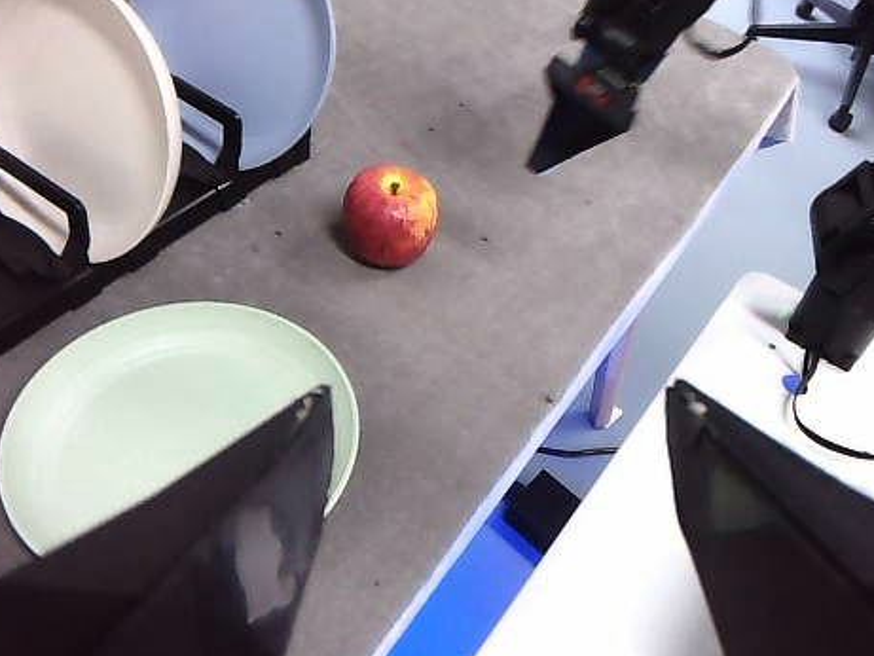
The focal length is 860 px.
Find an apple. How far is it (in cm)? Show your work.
Location: (393, 209)
Opposite edges: (391, 165), (391, 266)
Apparent size = 266 − 165 = 101 px
Physical size ≈ 7.6 cm
Distance = focal length × physical size / apparent size = 860 × 7.6 / 101 = 64.7 cm
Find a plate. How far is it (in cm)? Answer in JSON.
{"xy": [160, 387], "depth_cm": 55.3}
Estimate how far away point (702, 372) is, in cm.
64.7
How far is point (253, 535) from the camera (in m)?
0.10
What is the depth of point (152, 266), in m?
0.63
